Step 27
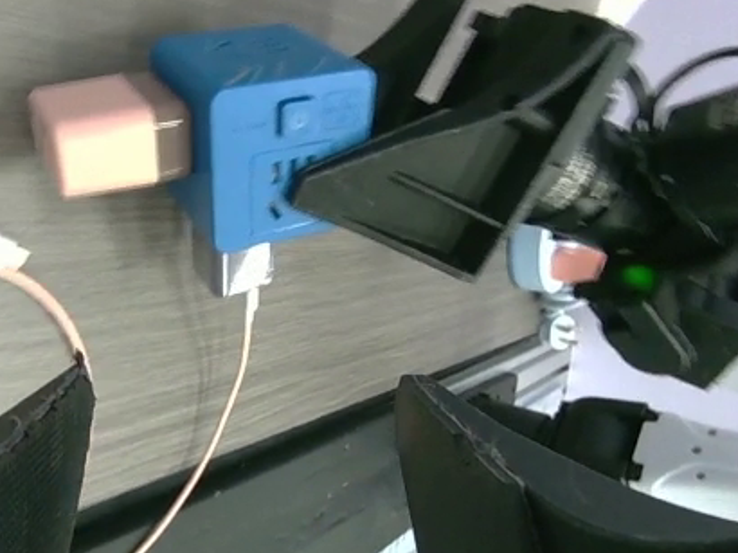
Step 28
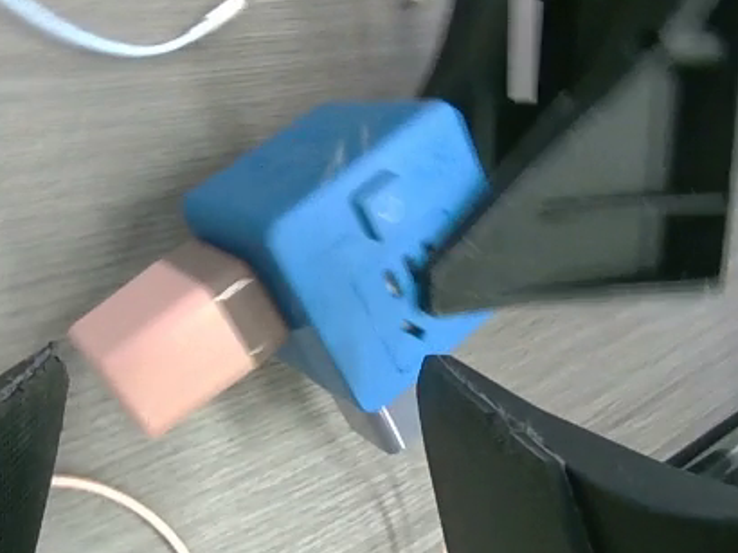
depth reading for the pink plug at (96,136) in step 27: 0.211 meters
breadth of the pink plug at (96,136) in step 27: 0.047 meters
